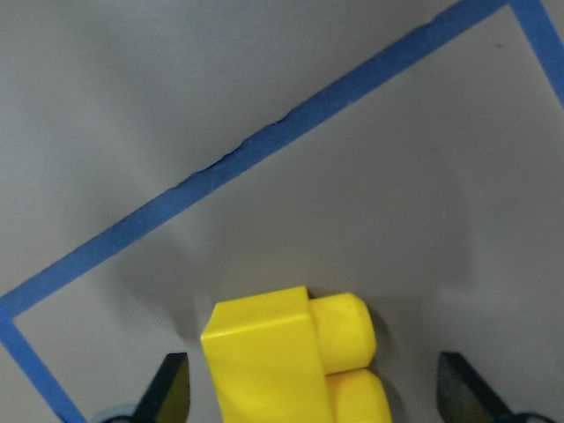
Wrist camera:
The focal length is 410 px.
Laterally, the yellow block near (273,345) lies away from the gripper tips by 16 mm left.
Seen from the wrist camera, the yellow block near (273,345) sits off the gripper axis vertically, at 16 mm up.
